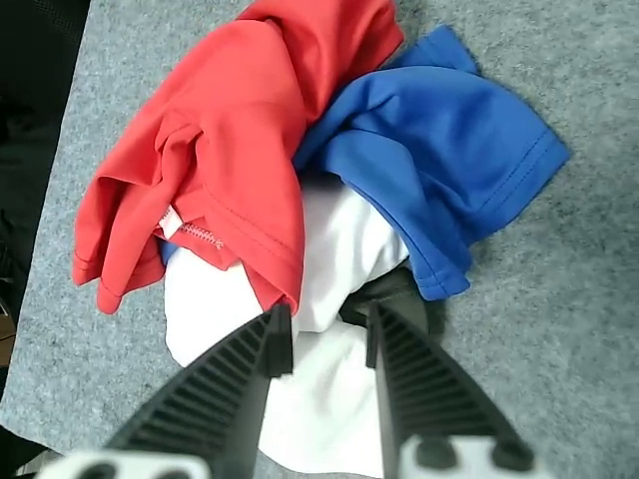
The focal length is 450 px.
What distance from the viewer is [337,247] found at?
0.223m

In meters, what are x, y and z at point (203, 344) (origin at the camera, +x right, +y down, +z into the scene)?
(-0.066, 0.061, 0.261)

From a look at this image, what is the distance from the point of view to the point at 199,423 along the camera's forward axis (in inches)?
3.45

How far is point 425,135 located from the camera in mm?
252

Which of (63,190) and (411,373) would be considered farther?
(63,190)

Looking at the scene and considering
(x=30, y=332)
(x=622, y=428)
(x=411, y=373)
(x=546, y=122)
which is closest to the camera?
(x=411, y=373)

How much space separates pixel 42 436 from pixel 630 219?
1.473 feet

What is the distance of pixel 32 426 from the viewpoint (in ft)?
1.245

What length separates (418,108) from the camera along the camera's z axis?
244mm

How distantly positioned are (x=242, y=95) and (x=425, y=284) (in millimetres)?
129

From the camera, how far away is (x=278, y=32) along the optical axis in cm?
23.8

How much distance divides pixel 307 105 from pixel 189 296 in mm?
130

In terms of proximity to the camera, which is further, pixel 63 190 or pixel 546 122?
pixel 63 190

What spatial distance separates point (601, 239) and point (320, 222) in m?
0.148

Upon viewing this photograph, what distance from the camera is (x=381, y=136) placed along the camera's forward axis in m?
0.236

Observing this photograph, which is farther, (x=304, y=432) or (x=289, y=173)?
(x=304, y=432)

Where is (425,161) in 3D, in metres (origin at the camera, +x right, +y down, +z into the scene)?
(0.061, -0.044, 0.254)

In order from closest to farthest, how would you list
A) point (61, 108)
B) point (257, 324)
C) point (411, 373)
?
1. point (411, 373)
2. point (257, 324)
3. point (61, 108)

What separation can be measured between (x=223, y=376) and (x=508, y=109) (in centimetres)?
21.7

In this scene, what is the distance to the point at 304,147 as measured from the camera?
234 millimetres

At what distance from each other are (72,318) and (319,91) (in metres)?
0.292

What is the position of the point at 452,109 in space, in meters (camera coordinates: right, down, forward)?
(0.073, -0.071, 0.244)

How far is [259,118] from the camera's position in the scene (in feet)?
0.672
